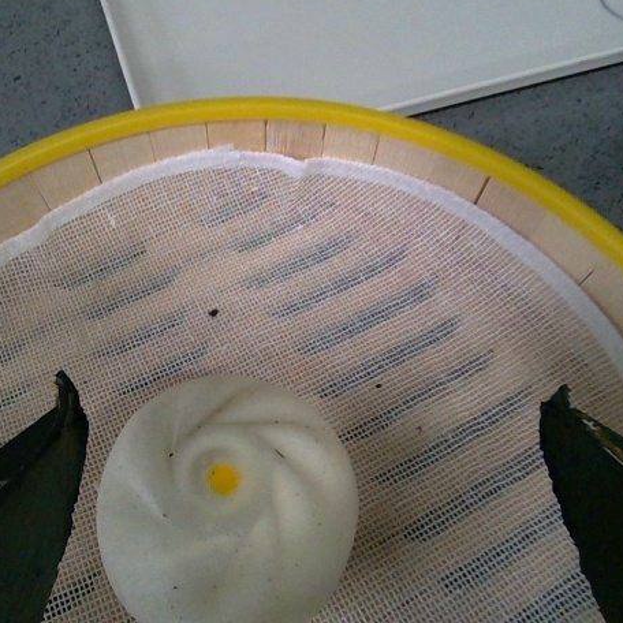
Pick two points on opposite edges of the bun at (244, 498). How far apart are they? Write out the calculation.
True size: about 5.5 cm
Edge pixels: (97, 498), (357, 498)
Apparent size = 357 - 97 = 260 px
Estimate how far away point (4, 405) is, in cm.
14.8
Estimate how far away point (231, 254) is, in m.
0.17
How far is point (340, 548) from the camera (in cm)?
11.1
